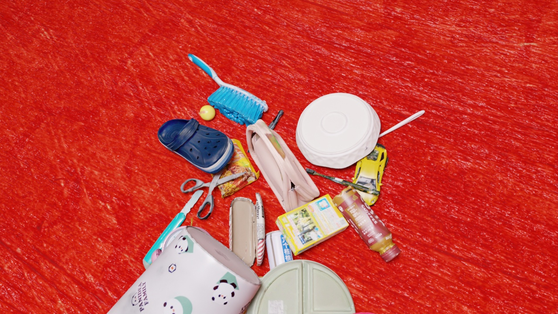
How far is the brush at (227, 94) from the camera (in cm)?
106.9
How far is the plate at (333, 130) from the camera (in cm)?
95.9
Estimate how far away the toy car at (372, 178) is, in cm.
92.6
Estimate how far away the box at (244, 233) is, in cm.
88.8
